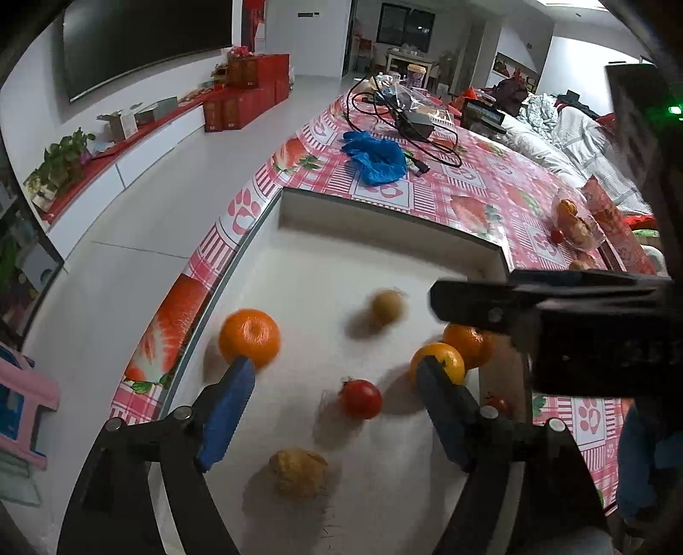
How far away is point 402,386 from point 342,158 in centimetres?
29.9

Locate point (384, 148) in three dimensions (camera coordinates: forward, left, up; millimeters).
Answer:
(309, -67, 190)

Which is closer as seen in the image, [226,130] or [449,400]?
[449,400]

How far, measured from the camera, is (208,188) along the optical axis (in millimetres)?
1149

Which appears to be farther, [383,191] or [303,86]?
[303,86]

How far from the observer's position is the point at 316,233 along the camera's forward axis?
0.225 m

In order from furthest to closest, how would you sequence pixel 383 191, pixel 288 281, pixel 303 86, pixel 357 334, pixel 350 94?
pixel 303 86, pixel 350 94, pixel 383 191, pixel 288 281, pixel 357 334

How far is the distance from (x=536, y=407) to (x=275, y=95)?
9.203 ft

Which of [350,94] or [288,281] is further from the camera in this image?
[350,94]

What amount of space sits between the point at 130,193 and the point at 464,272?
64.61 inches

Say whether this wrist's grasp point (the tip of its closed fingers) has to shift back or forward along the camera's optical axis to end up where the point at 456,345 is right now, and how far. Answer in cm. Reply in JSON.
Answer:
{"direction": "forward", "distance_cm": 1.9}

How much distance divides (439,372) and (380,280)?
114 millimetres

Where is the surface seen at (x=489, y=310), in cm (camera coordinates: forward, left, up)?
(8.5, -5.8, -0.7)

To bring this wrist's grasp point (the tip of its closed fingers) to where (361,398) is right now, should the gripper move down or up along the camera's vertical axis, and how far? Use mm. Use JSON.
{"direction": "down", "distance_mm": 20}

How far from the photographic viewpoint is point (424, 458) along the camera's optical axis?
0.415 feet

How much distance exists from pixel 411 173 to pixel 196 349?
32.9 cm

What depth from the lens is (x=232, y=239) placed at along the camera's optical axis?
0.196m

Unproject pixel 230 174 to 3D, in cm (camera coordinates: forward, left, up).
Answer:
(123.2, 55.9, 62.3)

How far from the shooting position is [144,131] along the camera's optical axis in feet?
3.391

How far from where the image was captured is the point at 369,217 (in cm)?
21.2

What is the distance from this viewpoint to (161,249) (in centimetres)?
89.3

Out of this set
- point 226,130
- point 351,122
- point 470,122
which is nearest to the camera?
point 351,122

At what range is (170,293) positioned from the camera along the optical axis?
14.0 cm

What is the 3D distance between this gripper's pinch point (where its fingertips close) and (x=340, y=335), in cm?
4.1

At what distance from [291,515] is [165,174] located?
167.2 centimetres

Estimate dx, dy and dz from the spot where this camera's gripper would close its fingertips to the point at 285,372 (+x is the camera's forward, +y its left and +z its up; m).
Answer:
(0.022, 0.030, -0.015)

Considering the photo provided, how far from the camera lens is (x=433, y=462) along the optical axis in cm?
12.5
